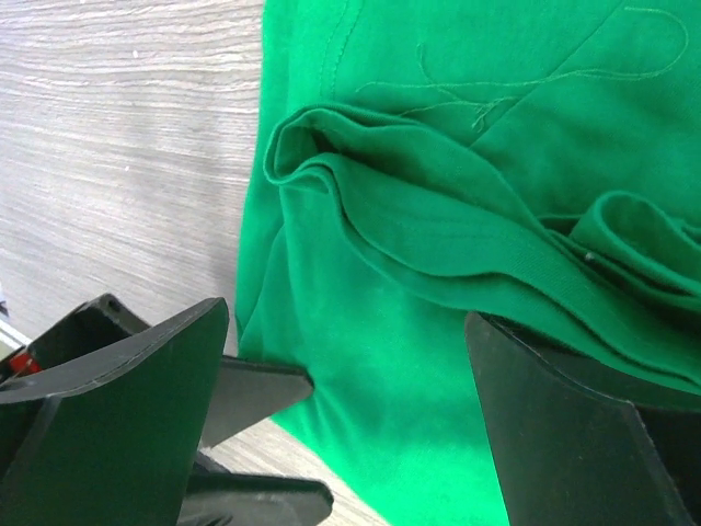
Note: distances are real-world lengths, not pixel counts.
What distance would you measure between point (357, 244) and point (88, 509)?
0.10 meters

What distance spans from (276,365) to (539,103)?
17.3cm

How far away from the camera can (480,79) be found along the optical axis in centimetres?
13.3

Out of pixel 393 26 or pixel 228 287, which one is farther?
pixel 228 287

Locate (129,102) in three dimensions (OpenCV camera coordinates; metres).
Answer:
(-0.139, -0.100, 0.265)

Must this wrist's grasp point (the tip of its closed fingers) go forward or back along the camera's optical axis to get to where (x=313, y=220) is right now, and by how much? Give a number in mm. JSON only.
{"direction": "forward", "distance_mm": 34}

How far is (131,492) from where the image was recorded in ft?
0.29

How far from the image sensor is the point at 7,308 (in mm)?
478

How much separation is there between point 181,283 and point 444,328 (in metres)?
0.20

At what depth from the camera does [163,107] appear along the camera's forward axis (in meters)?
0.25

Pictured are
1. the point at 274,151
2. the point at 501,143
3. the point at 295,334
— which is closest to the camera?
the point at 501,143

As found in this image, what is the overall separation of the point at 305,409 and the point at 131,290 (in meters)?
0.18

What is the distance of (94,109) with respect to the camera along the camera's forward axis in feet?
0.94

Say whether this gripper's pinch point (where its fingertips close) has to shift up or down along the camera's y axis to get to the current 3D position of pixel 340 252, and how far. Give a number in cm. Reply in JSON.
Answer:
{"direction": "up", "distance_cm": 2.2}

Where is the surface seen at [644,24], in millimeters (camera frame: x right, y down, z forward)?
(74, -60, 107)

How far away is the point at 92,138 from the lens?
0.976 feet

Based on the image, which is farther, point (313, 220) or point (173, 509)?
point (313, 220)

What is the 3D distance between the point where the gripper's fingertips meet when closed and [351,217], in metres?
0.03

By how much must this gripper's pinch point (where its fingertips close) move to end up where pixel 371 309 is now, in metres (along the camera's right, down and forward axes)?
(0.011, 0.001, 0.025)

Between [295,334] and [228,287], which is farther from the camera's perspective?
[228,287]

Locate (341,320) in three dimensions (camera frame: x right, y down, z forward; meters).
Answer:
(-0.005, 0.025, 0.186)

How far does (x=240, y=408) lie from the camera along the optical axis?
0.23 meters

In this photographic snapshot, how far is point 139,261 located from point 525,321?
28.0 centimetres

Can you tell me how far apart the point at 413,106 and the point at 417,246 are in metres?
0.05

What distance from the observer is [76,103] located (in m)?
0.30

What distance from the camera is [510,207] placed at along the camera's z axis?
0.13 m

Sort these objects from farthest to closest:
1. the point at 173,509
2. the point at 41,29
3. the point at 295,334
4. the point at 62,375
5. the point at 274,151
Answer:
the point at 41,29, the point at 295,334, the point at 274,151, the point at 173,509, the point at 62,375
